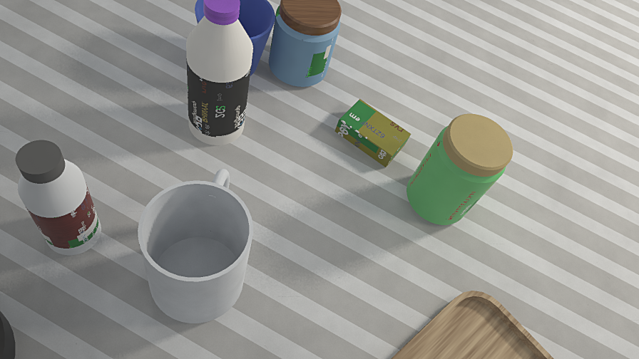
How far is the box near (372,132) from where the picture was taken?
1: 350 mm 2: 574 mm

2

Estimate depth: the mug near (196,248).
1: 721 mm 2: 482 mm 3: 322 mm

2

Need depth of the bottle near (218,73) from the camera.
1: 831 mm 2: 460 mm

2

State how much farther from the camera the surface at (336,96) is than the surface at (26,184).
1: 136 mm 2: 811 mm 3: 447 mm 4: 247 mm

4

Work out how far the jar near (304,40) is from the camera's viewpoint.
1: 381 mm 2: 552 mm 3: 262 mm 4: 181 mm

2

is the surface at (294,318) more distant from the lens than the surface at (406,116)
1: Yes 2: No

2

